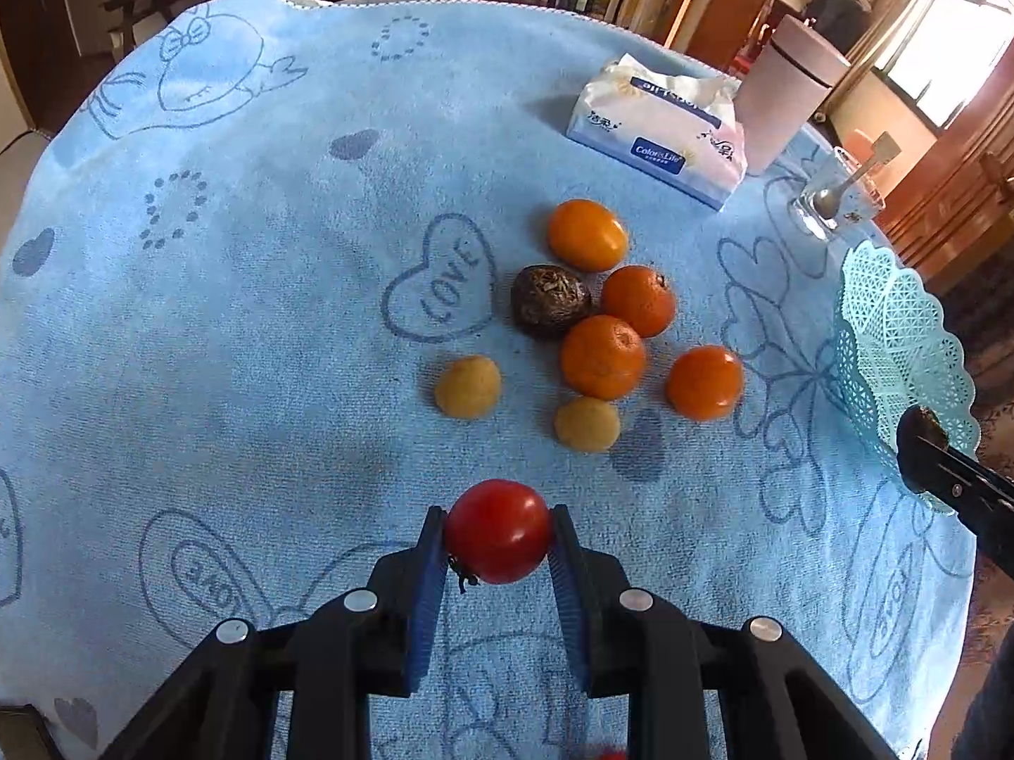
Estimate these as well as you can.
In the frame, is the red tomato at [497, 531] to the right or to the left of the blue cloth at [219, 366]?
right

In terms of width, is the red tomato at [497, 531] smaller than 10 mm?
no

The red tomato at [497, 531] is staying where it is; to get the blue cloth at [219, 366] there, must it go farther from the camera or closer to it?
closer

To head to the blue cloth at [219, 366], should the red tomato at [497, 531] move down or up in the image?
up

